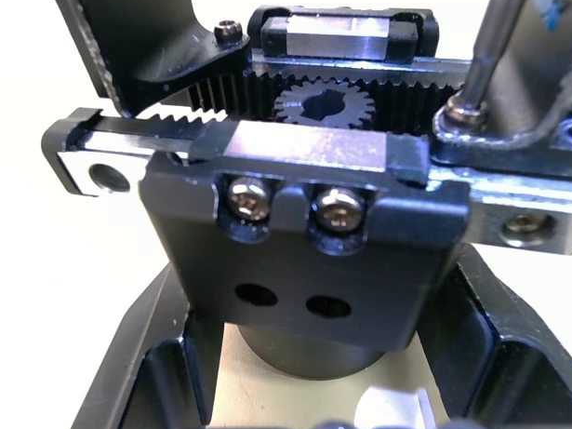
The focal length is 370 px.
The z-distance from the camera to the surface at <536, 73> is 4.1 centimetres.
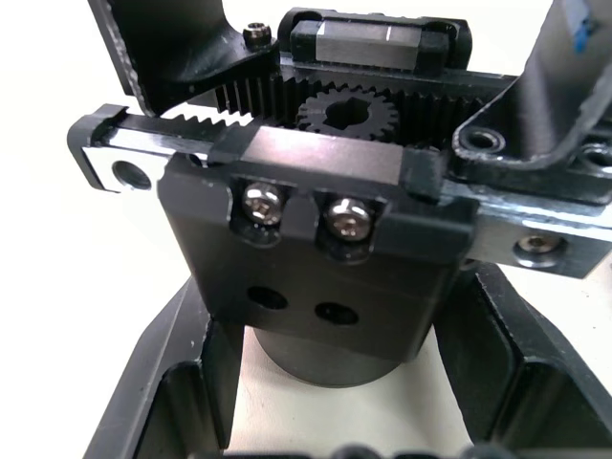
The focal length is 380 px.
The z-distance from the camera to the surface at <257, 432> is 8.3 centimetres.
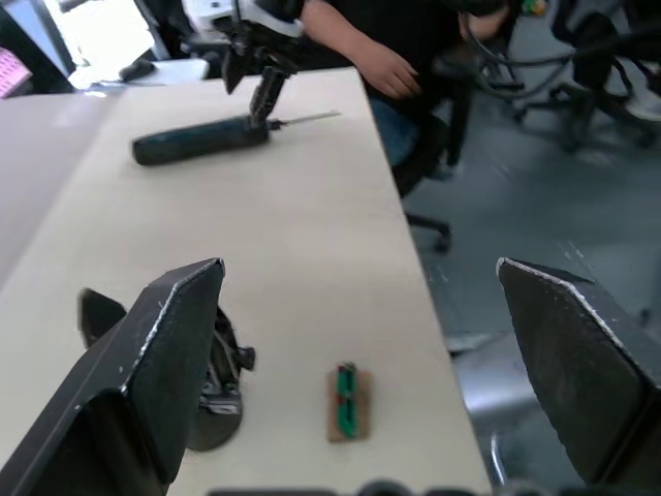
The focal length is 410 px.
The z-distance from the camera to the surface at <356, 392> is 27.8 centimetres.
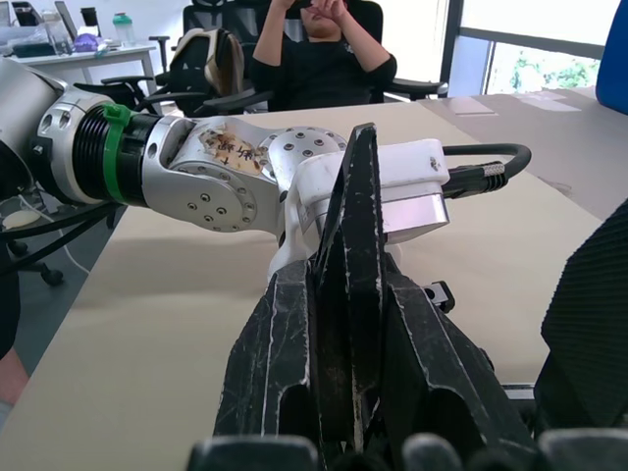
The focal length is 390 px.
The z-distance from the camera to the surface at <63, 171> is 20.1 centimetres.
